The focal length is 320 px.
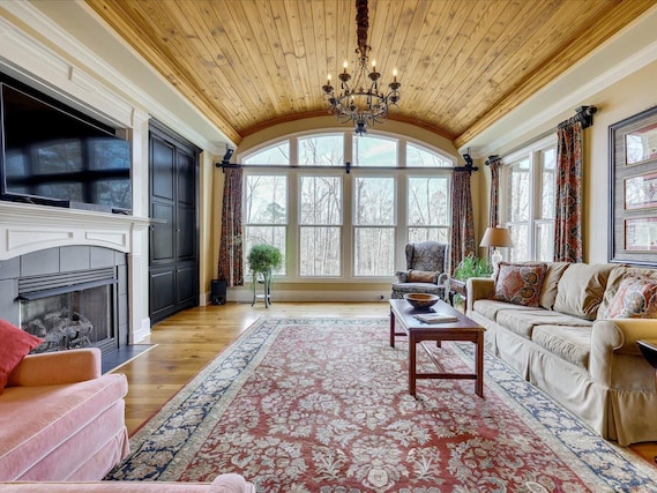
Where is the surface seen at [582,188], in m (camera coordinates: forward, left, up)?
(3.29, -2.73, 0.62)

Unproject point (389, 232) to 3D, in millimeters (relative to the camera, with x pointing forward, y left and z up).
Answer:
(5894, -1152, 257)

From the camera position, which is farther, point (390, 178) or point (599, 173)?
point (390, 178)

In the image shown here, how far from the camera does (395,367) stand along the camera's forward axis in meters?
2.76

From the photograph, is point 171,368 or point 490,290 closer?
point 171,368

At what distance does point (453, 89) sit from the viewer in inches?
169

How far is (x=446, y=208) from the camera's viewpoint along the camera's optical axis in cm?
582

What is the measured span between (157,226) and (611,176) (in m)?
5.16

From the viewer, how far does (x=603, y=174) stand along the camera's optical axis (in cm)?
306

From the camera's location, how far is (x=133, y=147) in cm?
358

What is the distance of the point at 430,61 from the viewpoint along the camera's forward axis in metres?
3.75

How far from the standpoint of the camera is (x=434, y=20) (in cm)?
299

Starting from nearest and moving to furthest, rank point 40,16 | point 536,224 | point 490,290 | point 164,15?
point 40,16 → point 164,15 → point 490,290 → point 536,224

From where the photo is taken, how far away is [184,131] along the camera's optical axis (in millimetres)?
4762

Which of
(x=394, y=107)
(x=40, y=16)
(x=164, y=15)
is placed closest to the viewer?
(x=40, y=16)

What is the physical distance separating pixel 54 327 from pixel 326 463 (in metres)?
2.56

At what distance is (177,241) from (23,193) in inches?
98.2

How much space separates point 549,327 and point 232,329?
11.0 ft

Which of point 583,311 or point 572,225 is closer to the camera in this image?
point 583,311

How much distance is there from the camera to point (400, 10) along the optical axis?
291 centimetres

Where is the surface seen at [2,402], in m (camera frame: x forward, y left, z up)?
(1.38, 1.33, -0.64)

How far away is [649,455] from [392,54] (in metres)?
4.00

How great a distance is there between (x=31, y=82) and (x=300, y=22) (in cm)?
227
